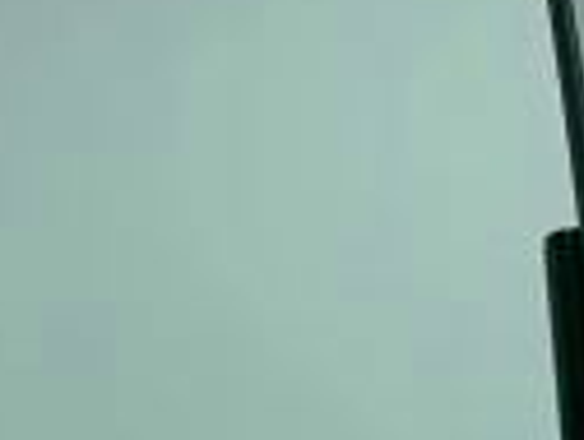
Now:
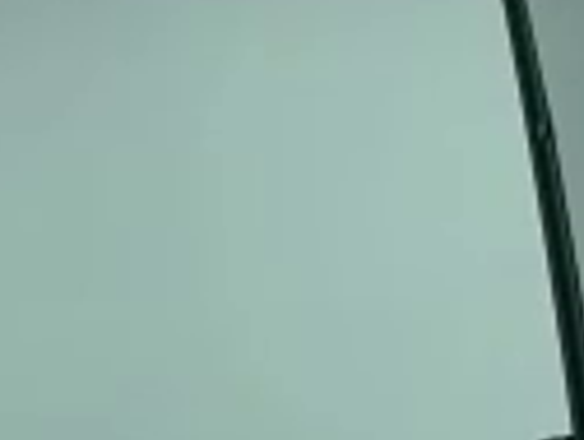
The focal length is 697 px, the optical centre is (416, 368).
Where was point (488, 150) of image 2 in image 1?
[499, 82]
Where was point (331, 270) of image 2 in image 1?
[339, 190]
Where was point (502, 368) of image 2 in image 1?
[502, 292]
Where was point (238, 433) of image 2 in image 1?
[242, 342]
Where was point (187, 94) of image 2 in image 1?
[204, 14]
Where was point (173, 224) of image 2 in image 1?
[186, 138]
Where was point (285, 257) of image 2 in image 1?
[294, 174]
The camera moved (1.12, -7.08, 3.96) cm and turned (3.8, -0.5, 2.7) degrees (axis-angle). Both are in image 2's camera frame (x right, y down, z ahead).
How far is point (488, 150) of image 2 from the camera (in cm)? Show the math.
In image 1: (499, 82)
Lens distortion: too large to triangulate
Estimated depth ≈ 154.6 cm
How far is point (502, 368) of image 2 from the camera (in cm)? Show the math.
In image 1: (502, 292)
Lens distortion: small
With the camera's turn undone = (502, 292) rotated by (-3.8, 0.5, -2.7) degrees = (505, 334)
Parallax in y = 334 − 368 = -34 px
Pixels from centre = 334 − 368 = -34 px
Depth = (focal length × move down − pixels from centre × move ahead) ÷ parallax = (697 × (-7.08) − (-34) × 3.96) ÷ (-34) = (-4934.76 − (-134.64)) ÷ (-34) = -4800.12 ÷ (-34) = 141.2 cm
